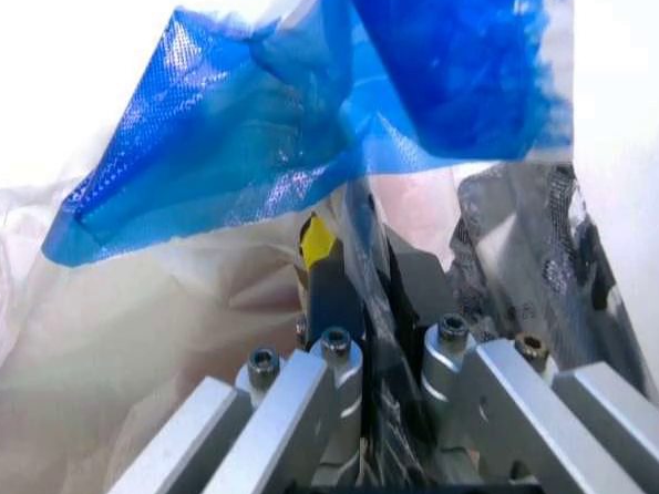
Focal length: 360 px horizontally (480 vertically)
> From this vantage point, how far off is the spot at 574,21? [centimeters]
32.9 centimeters
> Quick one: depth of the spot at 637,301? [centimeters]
40.2 centimeters
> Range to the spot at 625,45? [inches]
12.9 inches
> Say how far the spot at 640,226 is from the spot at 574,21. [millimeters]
177 millimeters
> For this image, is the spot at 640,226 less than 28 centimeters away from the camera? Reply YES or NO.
NO
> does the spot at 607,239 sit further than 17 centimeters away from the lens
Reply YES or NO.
YES
